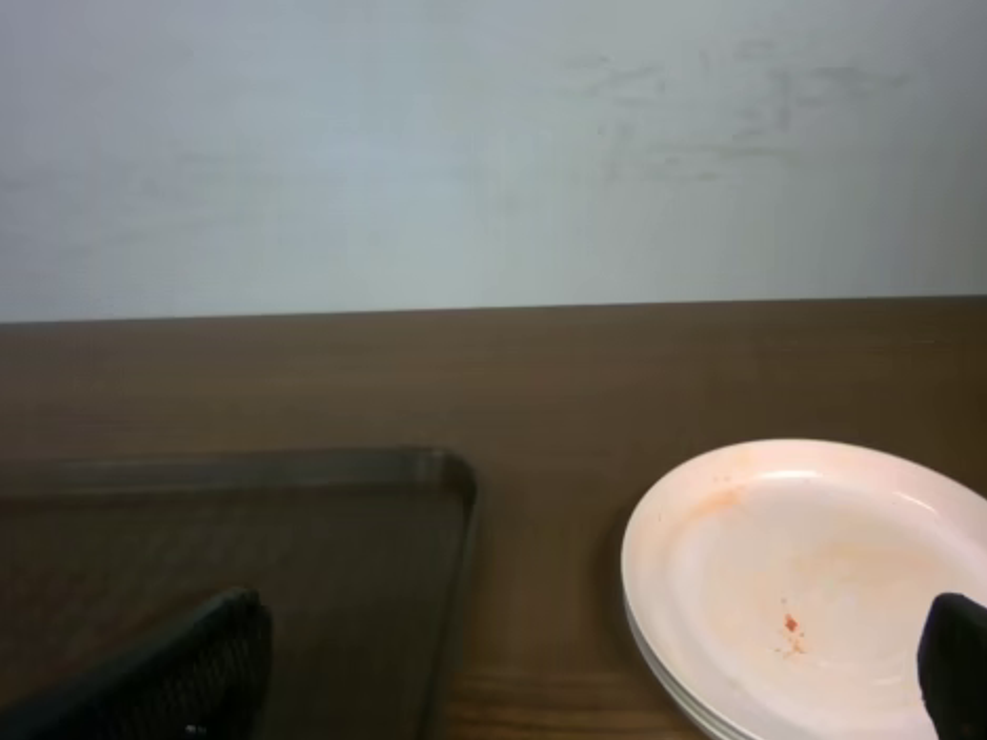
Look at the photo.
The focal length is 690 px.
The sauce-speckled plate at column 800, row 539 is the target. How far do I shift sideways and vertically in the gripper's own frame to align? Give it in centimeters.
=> 10.2 cm to the right, 14.2 cm down
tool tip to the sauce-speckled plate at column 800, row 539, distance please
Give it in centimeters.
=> 26.7 cm
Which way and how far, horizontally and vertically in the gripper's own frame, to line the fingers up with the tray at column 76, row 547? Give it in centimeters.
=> 28.2 cm to the left, 16.7 cm down
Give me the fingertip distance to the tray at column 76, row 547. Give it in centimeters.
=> 39.7 cm
